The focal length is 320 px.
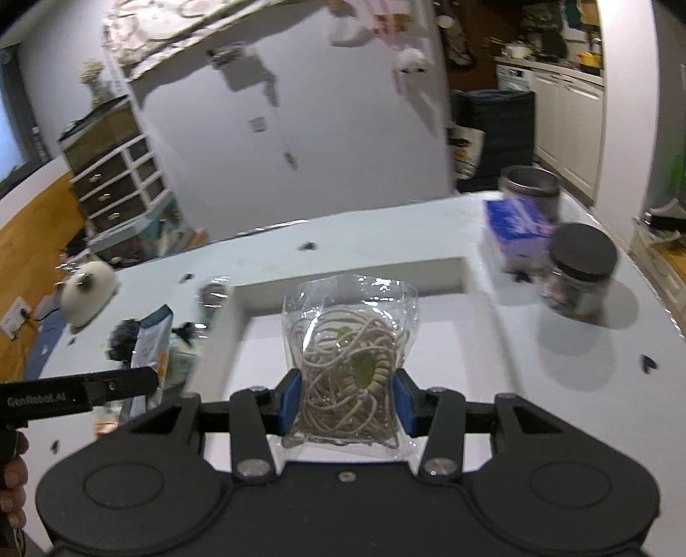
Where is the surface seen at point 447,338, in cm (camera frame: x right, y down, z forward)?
(11.1, 4.6, 34.8)

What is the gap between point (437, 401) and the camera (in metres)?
0.093

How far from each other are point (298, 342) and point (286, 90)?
110.3 centimetres

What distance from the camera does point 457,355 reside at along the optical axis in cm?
32.9

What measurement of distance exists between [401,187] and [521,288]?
0.921 m

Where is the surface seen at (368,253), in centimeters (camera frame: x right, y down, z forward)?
(2.9, -7.1, 50.2)

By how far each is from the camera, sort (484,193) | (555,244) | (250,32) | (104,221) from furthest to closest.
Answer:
(104,221) > (250,32) > (484,193) > (555,244)

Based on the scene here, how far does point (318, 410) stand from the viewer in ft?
0.429

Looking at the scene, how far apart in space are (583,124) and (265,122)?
1837mm

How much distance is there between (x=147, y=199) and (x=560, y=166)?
2539mm

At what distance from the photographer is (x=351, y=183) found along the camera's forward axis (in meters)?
1.186

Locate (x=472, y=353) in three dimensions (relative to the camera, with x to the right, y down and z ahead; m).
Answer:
(0.133, 0.061, 0.326)

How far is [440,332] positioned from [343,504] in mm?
328

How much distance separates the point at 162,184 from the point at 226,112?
422mm

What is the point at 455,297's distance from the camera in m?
0.390

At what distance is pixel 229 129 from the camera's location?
102.5 cm

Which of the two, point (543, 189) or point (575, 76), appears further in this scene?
point (575, 76)

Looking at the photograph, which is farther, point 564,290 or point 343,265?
point 343,265

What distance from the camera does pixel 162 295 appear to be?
558 mm

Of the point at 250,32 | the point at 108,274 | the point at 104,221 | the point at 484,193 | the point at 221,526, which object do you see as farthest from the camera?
the point at 104,221

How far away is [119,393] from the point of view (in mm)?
129

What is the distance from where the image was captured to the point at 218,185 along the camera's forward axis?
3.891 feet

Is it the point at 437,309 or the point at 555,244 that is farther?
the point at 437,309
